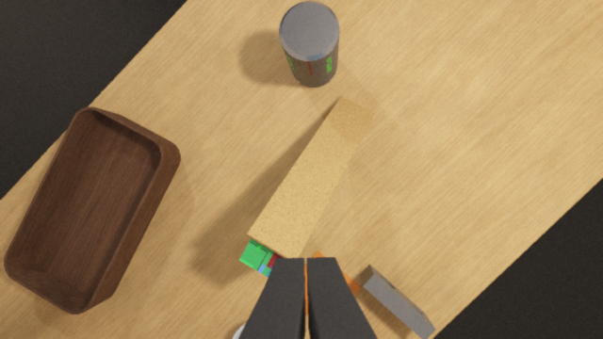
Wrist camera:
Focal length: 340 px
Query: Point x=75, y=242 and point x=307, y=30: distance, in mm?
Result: 455 millimeters
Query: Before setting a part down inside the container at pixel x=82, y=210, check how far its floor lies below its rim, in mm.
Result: 46 millimeters
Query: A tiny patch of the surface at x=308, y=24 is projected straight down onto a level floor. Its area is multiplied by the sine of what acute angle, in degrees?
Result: 90°
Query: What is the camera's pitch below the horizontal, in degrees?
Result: 85°
